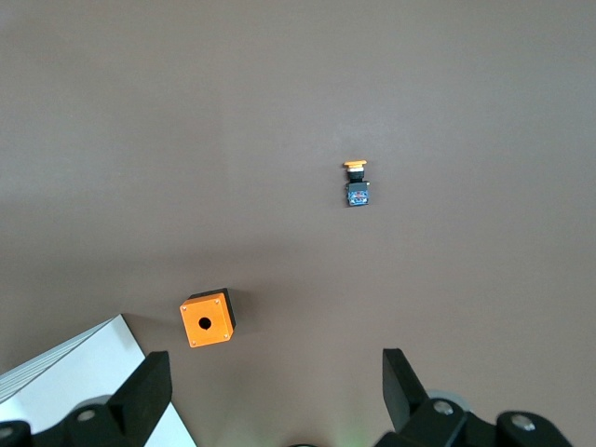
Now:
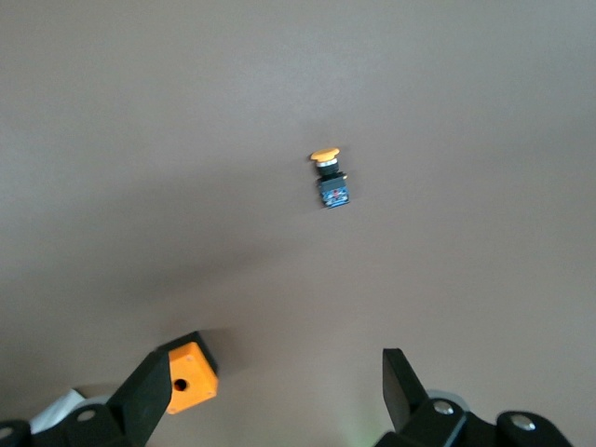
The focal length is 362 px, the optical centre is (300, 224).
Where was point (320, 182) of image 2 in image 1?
[348, 184]
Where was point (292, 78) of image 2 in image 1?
[341, 104]
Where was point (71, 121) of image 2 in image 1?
[177, 107]
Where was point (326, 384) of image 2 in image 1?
[322, 363]
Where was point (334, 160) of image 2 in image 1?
[361, 168]
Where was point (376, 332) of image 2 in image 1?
[373, 326]
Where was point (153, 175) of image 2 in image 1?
[223, 156]
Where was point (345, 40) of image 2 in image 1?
[385, 83]
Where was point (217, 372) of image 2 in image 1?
[233, 325]
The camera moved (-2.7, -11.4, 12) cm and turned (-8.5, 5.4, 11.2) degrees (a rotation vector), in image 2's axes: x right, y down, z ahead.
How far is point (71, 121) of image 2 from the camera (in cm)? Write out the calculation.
Same point in image 1: (177, 107)
Lens distortion: small
With the camera's turn undone = (177, 107) rotated by (8.5, -5.4, -11.2) degrees = (101, 71)
Parallax in y = 71 − 121 = -50 px
Pixels from centre = 71 − 224 = -153 px
Depth = (focal length × move down − pixels from centre × move ahead) / parallax = (362 × (-11.4) − (-153) × 12) / (-50) = (-4126.8 − (-1836)) / (-50) = -2290.8 / (-50) = 45.8 cm
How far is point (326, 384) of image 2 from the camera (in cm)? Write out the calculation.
Same point in image 1: (322, 363)
Lens distortion: small
With the camera's turn undone = (322, 363) rotated by (8.5, -5.4, -11.2) degrees = (308, 301)
Parallax in y = 301 − 384 = -83 px
Pixels from centre = 301 − 224 = 77 px
Depth = (focal length × move down − pixels from centre × move ahead) / parallax = (362 × (-11.4) − 77 × 12) / (-83) = (-4126.8 − 924) / (-83) = -5050.8 / (-83) = 60.9 cm
